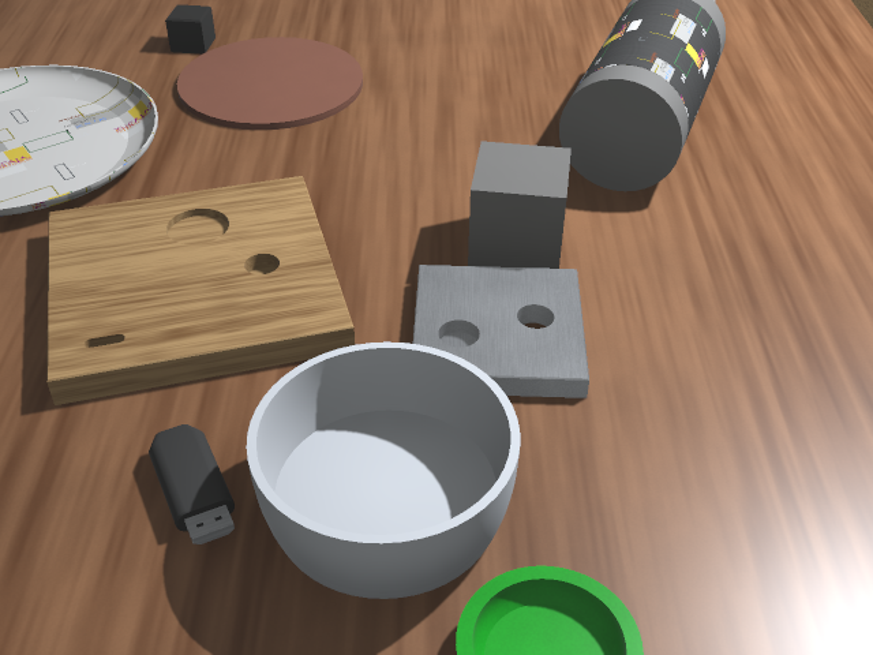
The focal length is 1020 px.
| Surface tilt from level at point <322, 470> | 0 degrees |
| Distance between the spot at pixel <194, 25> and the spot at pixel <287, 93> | 8.2 cm |
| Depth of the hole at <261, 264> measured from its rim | 0.7 cm |
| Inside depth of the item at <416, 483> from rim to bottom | 2.8 cm |
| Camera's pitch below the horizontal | 41 degrees |
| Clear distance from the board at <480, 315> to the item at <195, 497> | 7.8 cm |
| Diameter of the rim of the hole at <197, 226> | 2.8 cm |
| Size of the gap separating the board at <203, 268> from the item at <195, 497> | 3.1 cm |
